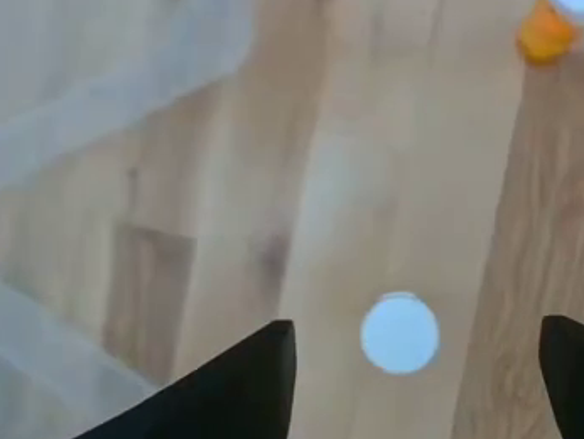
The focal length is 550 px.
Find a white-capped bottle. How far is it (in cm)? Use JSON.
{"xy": [400, 331], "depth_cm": 17.9}
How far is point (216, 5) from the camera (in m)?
0.244
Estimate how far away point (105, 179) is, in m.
0.249
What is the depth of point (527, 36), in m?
0.227
